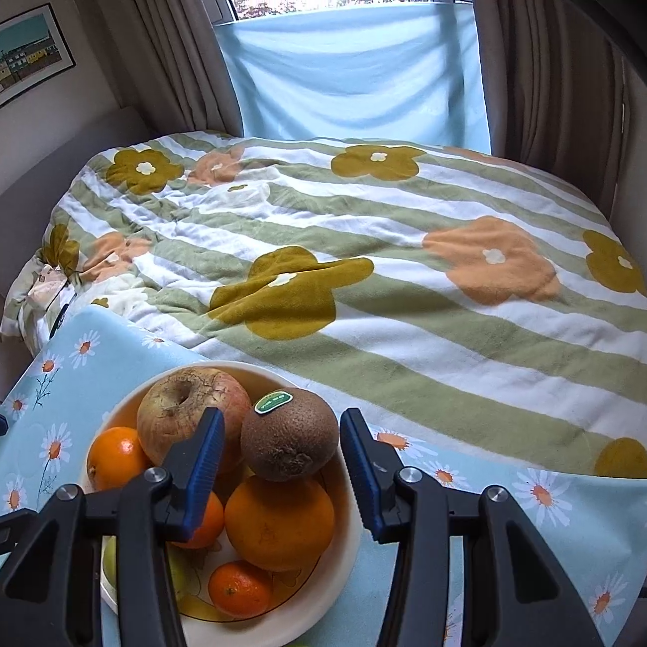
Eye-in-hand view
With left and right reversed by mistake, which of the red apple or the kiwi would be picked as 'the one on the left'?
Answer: the kiwi
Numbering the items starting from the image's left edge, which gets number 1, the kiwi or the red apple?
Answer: the red apple
